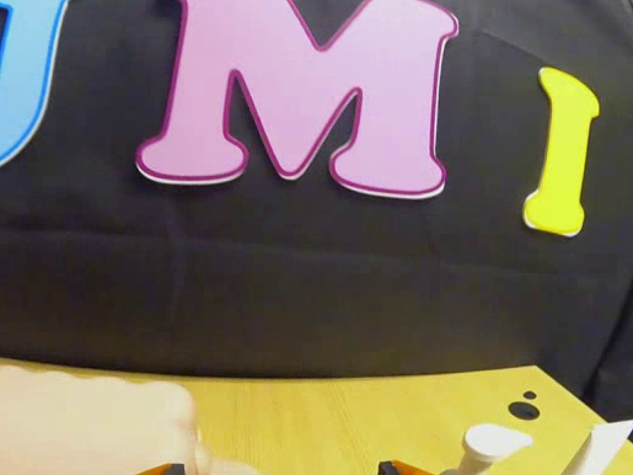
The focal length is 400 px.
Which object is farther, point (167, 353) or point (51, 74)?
point (167, 353)

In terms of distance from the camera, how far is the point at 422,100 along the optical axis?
17.36 inches

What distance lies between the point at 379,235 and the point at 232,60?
285 mm

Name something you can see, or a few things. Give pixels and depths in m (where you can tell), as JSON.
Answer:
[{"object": "white tube", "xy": [585, 468], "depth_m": 0.204}, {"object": "small pale pink suitcase", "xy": [37, 448]}, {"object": "white pump bottle", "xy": [483, 453], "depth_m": 0.193}, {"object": "wooden table", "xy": [332, 430], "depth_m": 0.444}]

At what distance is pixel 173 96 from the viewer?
37.2 centimetres

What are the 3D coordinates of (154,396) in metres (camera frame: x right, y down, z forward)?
(-0.128, 0.141, 0.268)

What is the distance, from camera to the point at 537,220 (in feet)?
1.731

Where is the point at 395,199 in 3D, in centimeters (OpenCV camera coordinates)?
(9.4, -5.3, 46.6)

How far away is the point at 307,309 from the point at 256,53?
1.170 ft

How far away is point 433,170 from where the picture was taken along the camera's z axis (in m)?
0.463

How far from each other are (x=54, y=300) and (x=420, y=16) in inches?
24.55

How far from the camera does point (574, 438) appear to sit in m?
0.433

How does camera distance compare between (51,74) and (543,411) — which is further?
(543,411)

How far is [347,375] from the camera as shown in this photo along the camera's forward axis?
55.2cm

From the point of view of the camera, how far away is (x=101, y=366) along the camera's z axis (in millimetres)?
467

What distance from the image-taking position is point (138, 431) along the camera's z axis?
21.8cm

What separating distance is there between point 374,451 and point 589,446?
0.899ft

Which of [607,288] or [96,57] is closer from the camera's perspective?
[96,57]
